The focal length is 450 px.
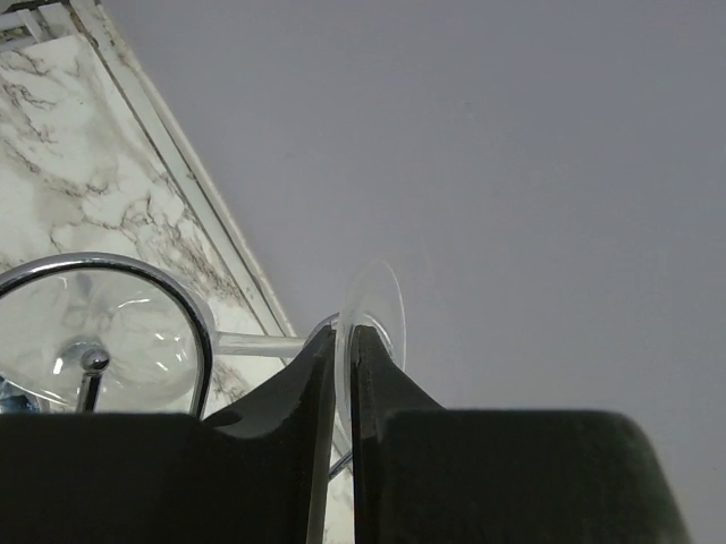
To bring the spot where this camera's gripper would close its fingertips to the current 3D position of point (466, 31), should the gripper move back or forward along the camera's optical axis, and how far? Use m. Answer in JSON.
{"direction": "forward", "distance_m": 0.140}

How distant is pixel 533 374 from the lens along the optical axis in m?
0.447

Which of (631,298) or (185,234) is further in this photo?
(185,234)

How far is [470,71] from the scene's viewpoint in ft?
0.996

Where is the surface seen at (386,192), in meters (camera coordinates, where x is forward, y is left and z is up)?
(0.402, -0.017, 0.078)

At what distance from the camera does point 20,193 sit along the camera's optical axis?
0.358 m

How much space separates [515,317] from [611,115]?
19.7 cm

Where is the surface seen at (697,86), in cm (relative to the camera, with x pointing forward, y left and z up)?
(24.8, -18.6, 10.8)

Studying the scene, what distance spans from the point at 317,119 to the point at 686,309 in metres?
0.333

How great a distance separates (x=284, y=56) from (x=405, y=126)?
12.0 centimetres

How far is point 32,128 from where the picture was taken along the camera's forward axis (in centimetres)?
36.5

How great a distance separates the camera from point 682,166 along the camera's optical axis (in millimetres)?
275

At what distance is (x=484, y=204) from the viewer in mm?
360

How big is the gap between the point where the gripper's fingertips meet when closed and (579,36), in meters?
0.237

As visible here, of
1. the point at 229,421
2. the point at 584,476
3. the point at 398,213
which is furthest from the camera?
the point at 398,213

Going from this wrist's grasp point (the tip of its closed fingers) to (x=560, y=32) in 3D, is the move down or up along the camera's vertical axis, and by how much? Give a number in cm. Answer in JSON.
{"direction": "up", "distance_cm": 16.6}

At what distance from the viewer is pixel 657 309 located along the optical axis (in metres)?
0.340

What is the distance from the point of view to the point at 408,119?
0.348 m

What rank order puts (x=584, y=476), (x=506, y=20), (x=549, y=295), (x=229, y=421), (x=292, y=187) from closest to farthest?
(x=584, y=476) → (x=229, y=421) → (x=506, y=20) → (x=549, y=295) → (x=292, y=187)

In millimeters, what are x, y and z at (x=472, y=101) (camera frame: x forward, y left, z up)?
(315, -75, 126)

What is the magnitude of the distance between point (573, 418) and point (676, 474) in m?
0.524

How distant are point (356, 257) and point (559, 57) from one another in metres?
0.265

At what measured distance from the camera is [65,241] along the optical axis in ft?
1.255

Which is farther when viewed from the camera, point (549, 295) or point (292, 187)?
point (292, 187)

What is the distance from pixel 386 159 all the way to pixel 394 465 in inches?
14.48

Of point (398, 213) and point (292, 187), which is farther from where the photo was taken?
point (292, 187)

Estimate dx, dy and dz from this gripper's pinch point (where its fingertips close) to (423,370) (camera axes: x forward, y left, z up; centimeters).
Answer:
(38.4, -7.5, -9.2)
